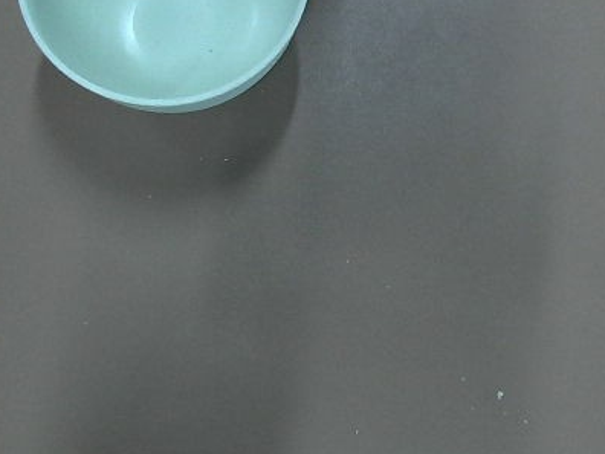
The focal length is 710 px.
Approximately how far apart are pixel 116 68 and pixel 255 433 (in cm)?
19.6

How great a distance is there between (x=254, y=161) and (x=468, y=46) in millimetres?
131

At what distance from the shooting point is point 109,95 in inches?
12.52

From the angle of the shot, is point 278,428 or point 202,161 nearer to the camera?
point 278,428

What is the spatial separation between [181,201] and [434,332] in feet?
0.477

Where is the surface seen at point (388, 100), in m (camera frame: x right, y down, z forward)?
(0.046, -0.067, 0.375)

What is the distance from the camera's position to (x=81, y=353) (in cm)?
35.1

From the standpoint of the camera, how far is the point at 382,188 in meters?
0.365

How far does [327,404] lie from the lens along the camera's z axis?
1.131 feet

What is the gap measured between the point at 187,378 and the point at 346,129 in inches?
5.94

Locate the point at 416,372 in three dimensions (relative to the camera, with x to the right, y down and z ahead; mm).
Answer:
(57, 72, 347)

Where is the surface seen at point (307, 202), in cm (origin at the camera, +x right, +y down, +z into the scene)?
(0.3, -1.3, 36.5)

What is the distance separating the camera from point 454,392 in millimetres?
345

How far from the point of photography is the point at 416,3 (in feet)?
1.264

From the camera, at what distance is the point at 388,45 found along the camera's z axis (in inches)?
14.99

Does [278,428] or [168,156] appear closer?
[278,428]

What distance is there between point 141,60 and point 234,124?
0.059 m

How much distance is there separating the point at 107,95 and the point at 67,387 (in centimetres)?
14.3

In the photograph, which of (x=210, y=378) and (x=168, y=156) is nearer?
(x=210, y=378)

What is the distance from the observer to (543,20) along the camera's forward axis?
0.382 metres

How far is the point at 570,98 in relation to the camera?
0.374 meters
